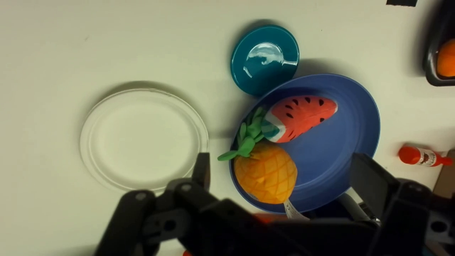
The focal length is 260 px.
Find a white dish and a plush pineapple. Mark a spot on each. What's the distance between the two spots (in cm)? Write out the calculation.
White dish: at (144, 138), depth: about 38.3 cm
Plush pineapple: at (266, 174), depth: about 35.2 cm
Offset across the image: about 18.2 cm
Depth offset = 38.3 - 35.2 = 3.1 cm
Distance = sqrt(offset across the image^2 + depth offset^2) = sqrt(18.2^2 + 3.1^2) = 18.5 cm
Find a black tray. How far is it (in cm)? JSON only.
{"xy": [431, 69], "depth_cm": 39.8}
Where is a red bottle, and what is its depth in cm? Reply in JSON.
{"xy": [423, 156], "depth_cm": 47.8}
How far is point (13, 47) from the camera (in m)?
0.30
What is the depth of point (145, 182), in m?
0.42
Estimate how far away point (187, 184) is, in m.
0.12
